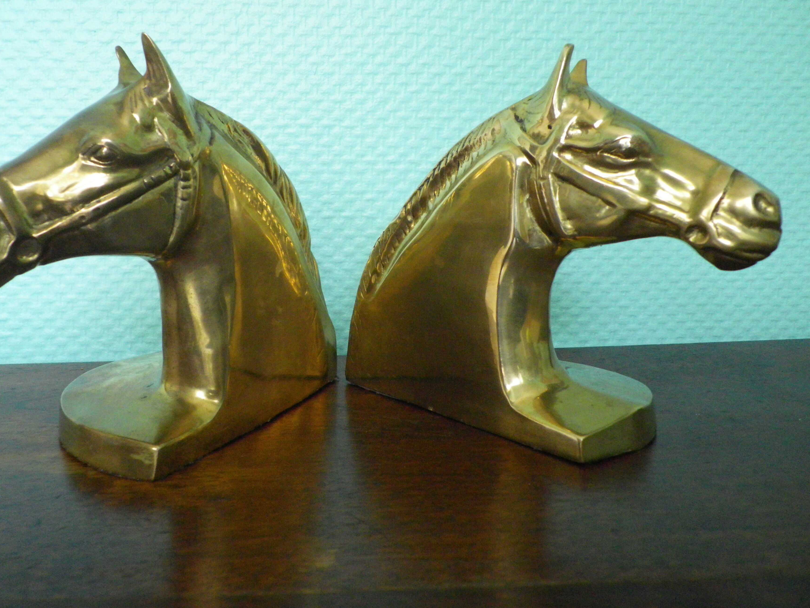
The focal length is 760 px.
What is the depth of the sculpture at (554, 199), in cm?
35.1
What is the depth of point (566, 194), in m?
0.303
